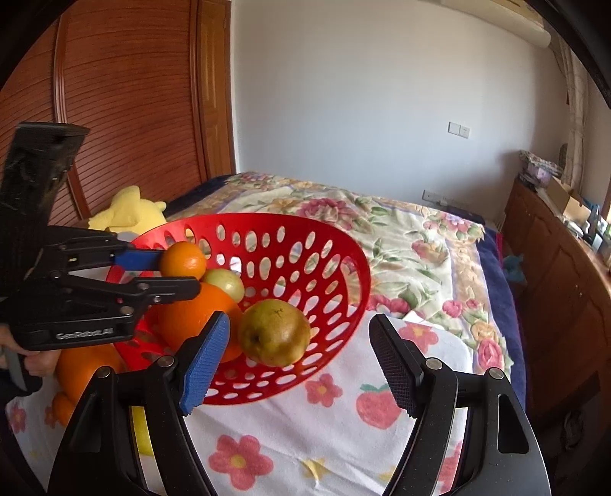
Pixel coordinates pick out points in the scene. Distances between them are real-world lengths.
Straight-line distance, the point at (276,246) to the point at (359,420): 219 millimeters.
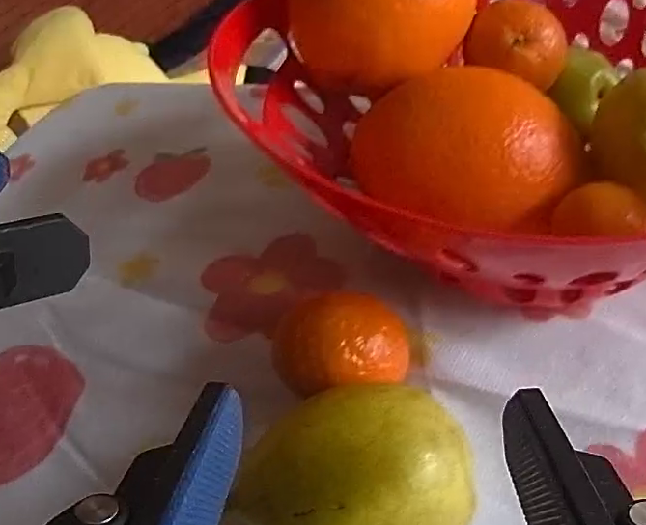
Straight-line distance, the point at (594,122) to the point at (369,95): 91 millimeters.
